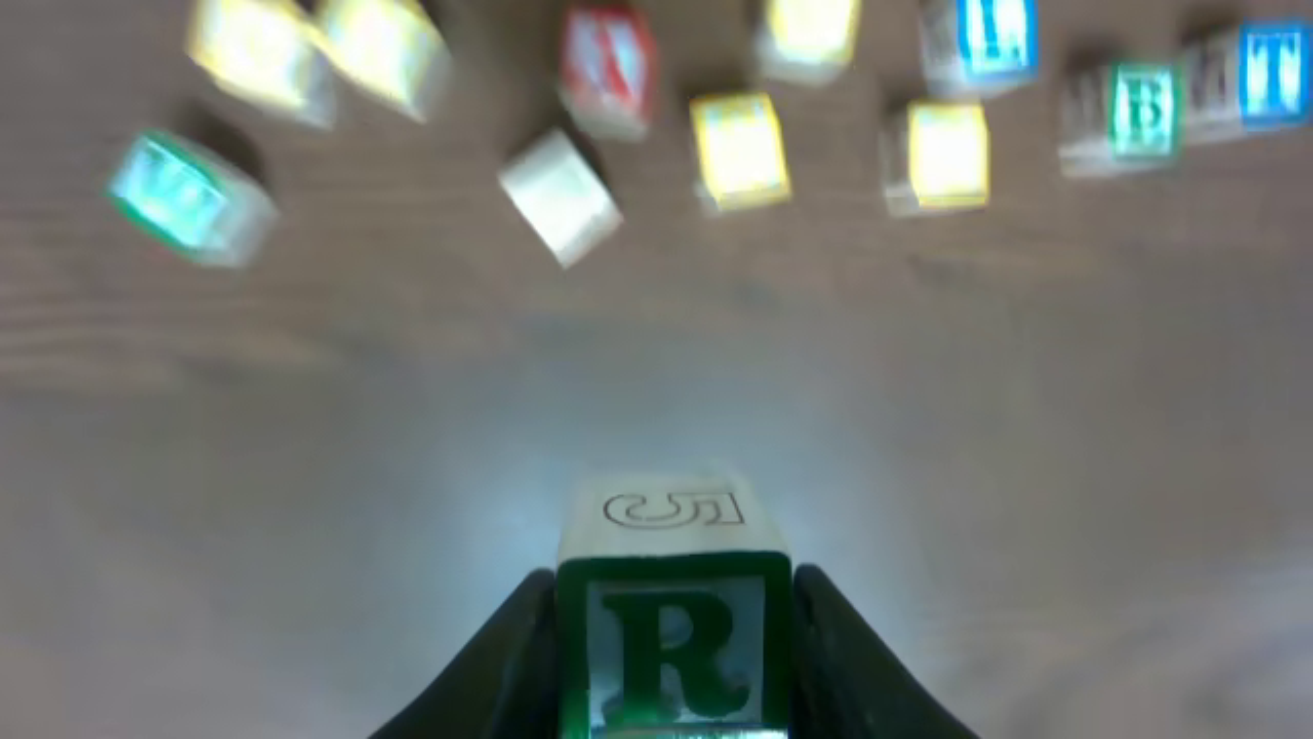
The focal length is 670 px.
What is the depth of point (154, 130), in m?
0.254
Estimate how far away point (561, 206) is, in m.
0.242
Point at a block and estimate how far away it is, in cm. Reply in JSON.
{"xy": [179, 191], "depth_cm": 22.9}
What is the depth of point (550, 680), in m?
0.086
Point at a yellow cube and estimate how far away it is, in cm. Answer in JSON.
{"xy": [735, 124], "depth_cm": 24.3}
